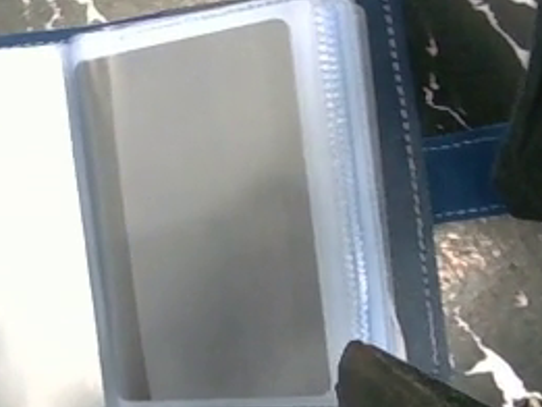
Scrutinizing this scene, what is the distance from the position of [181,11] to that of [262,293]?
0.075 m

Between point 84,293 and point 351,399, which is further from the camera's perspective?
point 84,293

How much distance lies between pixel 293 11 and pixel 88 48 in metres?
0.050

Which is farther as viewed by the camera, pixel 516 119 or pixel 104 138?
pixel 104 138

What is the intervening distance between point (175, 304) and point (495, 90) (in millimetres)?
96

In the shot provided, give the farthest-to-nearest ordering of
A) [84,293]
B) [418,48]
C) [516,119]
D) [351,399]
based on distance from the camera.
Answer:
[418,48] → [84,293] → [516,119] → [351,399]

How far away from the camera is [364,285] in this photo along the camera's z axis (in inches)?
7.92

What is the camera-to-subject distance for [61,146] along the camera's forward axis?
0.196 m

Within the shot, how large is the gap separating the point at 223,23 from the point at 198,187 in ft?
0.124

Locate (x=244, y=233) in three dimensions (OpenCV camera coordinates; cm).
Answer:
(-0.7, 0.7, 19.1)

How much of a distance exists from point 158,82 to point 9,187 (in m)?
0.045

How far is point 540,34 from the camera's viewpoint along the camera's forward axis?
0.479 ft

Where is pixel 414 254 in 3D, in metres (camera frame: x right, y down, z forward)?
(0.034, 0.013, 0.209)

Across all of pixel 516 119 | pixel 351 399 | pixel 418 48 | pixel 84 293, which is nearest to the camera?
pixel 351 399

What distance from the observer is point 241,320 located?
0.192 meters

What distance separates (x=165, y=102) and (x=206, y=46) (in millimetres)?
16

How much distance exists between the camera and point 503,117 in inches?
8.65

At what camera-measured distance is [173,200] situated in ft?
0.636

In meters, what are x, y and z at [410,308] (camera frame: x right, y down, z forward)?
(0.033, 0.026, 0.208)

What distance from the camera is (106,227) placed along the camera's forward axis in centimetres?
19.7

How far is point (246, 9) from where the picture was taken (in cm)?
19.1

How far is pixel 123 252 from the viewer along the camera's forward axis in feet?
0.646
